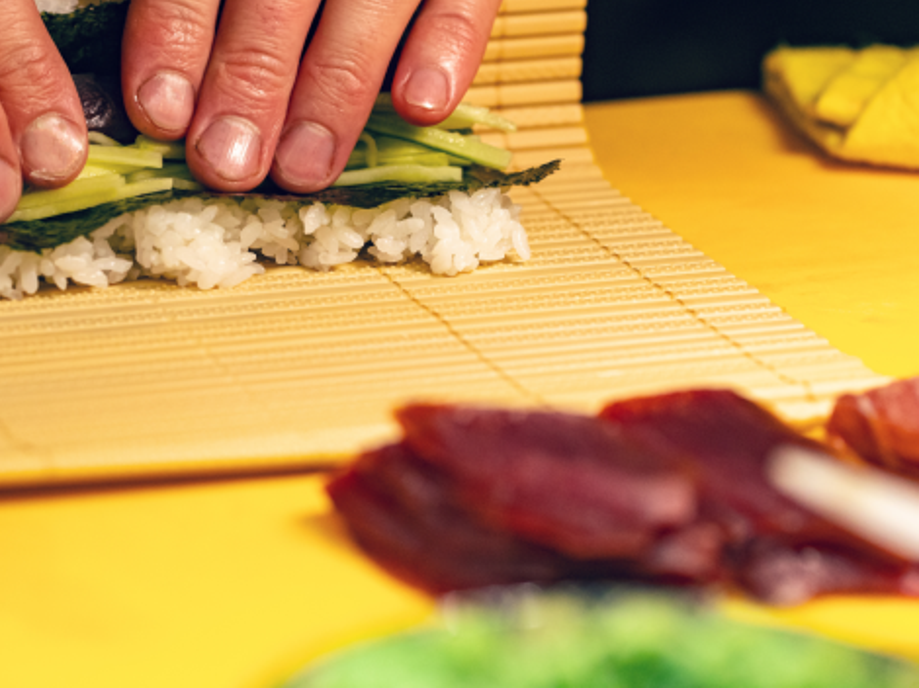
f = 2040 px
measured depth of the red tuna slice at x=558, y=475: 34.0cm
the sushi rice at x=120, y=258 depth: 46.3cm
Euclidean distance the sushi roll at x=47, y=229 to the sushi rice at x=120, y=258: 2.4cm
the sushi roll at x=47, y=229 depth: 44.5cm
